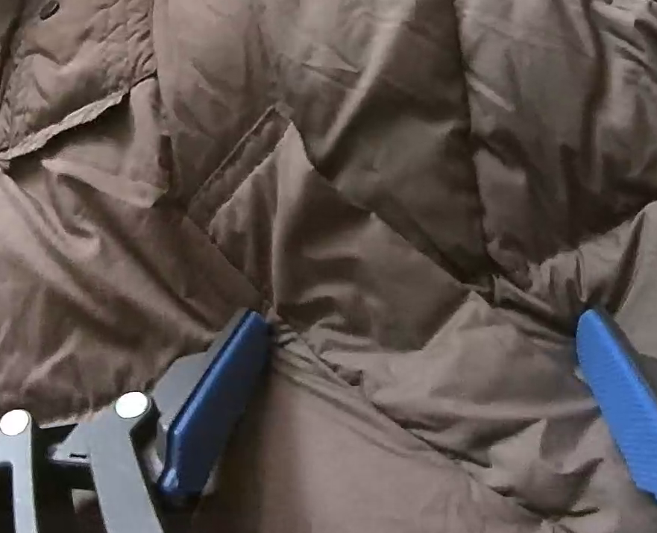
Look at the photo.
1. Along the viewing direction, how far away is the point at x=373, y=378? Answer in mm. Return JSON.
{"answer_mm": 108}
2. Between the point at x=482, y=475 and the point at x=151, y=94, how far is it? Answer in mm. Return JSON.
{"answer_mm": 141}
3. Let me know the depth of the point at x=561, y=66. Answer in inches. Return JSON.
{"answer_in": 4.0}
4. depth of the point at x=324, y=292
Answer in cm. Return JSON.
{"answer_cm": 11.5}
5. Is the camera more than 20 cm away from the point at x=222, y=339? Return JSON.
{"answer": false}
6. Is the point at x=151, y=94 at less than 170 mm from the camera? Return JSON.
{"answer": true}
